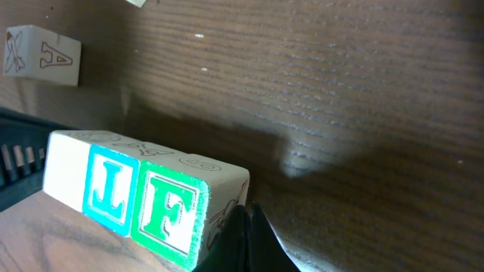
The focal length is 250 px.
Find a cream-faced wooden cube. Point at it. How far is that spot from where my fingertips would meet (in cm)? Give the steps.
Where the fingertips would meet: pixel (239, 225), depth ≈ 9.5 cm
Cream-faced wooden cube: pixel (42, 53), depth ≈ 14.4 cm
Forward = object depth − fingertip depth = 14.4 − 9.5 = 4.9 cm
Right of the fingertips ≈ -11.7 cm
Down from the fingertips ≈ -8.3 cm
Distance = √(forward² + right² + down²) = √(4.9² + (-11.7)² + (-8.3)²) = 15.2 cm
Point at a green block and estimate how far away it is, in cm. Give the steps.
Location: (172, 193)
Opposite edges: (161, 255), (176, 171)
Size in the image = √((176 − 161)² + (255 − 171)²) = 85 px
Real size ≈ 2.8 cm
Distance = focal length × real size ÷ size in the image = 250 × 2.8 ÷ 85 = 8.2 cm
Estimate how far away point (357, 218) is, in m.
0.09
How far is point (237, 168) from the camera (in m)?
0.10
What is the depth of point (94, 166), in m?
0.10
